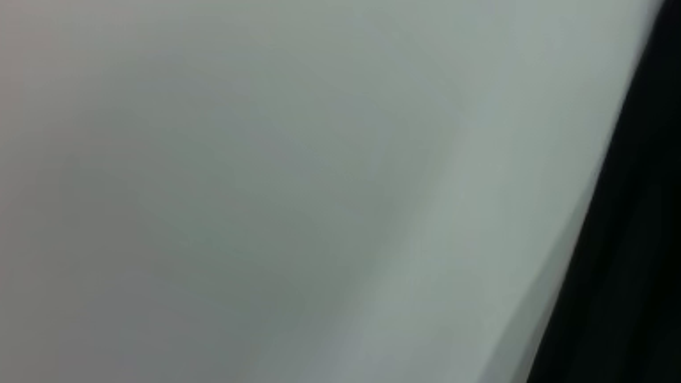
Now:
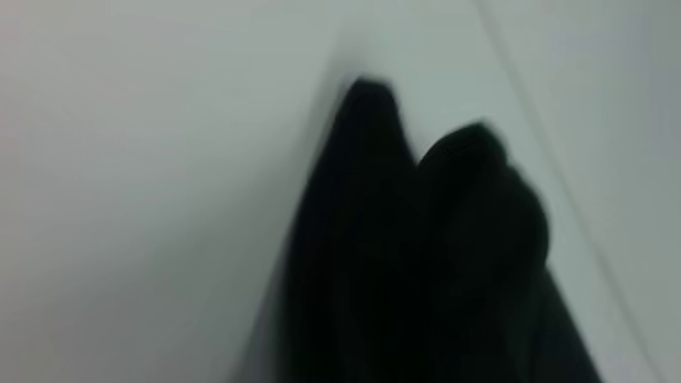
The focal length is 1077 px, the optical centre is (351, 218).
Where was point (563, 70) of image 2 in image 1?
out of view
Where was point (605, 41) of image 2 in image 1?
out of view
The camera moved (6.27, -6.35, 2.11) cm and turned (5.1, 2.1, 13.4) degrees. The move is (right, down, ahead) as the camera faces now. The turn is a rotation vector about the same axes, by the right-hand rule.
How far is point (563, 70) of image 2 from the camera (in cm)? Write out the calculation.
Match in image 1: out of view, so can't triangulate
Estimated depth ~ 47.2 cm
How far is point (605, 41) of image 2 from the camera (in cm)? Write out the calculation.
Match in image 1: out of view, so can't triangulate
Estimated depth ~ 53.5 cm
